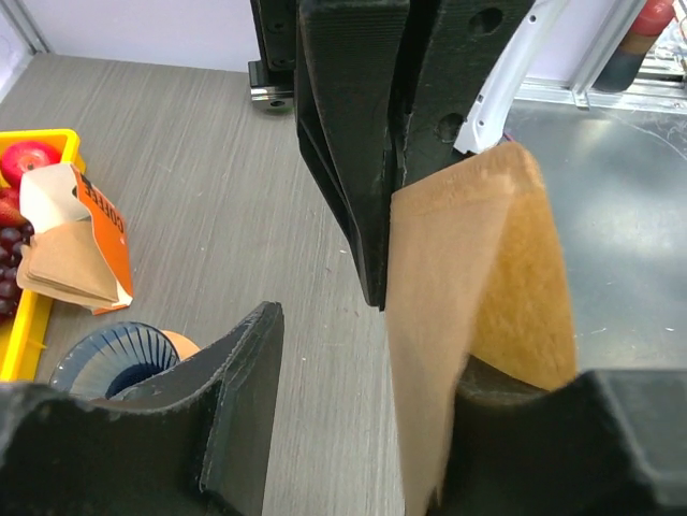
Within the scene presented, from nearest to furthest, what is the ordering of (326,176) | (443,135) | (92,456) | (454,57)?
(92,456)
(454,57)
(443,135)
(326,176)

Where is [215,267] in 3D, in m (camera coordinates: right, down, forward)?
(-0.175, 0.009, 0.571)

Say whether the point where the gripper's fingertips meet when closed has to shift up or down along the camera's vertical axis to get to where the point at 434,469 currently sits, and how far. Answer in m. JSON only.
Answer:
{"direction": "down", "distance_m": 0.022}

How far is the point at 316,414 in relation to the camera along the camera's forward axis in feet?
1.59

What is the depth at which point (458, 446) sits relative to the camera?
0.07 metres

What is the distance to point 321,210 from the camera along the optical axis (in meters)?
0.62

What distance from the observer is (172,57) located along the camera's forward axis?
786mm

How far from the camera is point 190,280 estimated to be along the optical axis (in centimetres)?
56.1

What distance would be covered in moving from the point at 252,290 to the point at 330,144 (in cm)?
45.8

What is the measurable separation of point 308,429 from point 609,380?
1.576 ft

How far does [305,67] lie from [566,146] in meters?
0.70

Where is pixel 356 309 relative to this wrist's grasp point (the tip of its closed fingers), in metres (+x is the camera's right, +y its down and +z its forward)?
(0.019, 0.045, 0.399)

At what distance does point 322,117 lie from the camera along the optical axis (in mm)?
111

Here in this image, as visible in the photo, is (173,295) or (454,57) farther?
(173,295)

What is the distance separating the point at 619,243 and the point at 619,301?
0.10 m

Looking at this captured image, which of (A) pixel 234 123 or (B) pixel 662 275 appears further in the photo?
(A) pixel 234 123

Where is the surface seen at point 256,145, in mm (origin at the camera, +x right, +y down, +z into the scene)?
(-143, -185, 680)

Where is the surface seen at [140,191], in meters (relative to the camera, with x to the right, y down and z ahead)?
(-0.306, -0.102, 0.628)

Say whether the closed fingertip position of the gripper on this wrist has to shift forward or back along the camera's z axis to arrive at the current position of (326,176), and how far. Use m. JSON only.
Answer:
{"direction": "forward", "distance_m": 0.025}

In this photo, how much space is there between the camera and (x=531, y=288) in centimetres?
8.4

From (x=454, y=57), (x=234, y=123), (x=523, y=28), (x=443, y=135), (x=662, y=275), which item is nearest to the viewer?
(x=454, y=57)

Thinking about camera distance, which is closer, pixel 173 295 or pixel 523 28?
pixel 523 28

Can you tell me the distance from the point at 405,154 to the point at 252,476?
9.6 centimetres

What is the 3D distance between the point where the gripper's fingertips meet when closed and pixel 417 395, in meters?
0.06

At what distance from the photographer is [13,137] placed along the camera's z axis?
58.9 cm

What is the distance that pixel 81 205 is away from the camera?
0.53 meters

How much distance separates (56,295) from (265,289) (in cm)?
23.7
